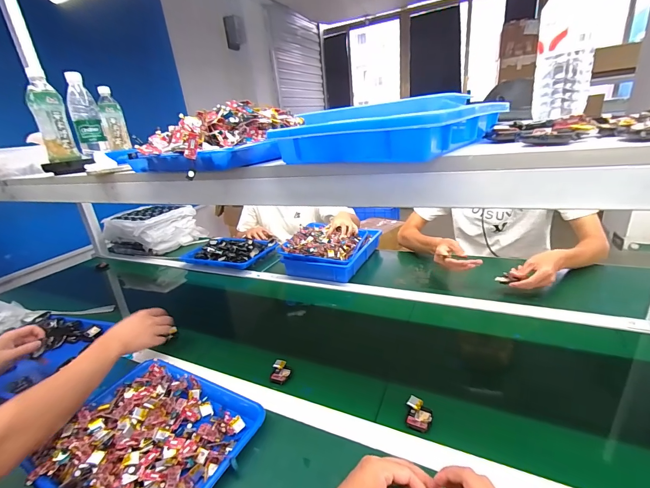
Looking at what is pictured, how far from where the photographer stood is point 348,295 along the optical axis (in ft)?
4.075

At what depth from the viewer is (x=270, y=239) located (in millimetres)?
1273

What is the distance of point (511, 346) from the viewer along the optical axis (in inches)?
43.80

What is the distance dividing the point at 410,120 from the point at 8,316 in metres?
1.122

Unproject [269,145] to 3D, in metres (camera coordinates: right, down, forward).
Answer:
(-0.078, -0.138, 0.441)

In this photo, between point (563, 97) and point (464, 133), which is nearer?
point (464, 133)

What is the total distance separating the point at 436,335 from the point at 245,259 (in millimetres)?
802

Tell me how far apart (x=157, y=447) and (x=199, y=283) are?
5.121 feet

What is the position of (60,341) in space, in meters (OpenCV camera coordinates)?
(-0.668, 0.245, 0.773)

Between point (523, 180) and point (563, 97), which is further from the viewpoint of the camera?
point (563, 97)

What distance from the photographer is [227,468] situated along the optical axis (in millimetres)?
437

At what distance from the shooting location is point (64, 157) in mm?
671

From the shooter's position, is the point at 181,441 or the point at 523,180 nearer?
the point at 523,180

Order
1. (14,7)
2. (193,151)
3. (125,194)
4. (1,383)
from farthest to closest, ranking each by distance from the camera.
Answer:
(14,7) → (1,383) → (125,194) → (193,151)

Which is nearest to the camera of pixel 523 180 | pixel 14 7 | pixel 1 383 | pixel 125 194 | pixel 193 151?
pixel 523 180

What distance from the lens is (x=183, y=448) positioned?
47.1cm

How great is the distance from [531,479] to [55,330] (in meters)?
1.040

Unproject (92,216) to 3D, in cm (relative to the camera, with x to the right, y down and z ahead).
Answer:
(-94.7, -11.4, 125.7)

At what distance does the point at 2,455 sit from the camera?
0.404 meters

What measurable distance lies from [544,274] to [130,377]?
92.1cm

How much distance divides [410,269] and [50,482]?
2.941 ft

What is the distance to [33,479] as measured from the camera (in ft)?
1.403

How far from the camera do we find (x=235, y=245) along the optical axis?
3.876 ft
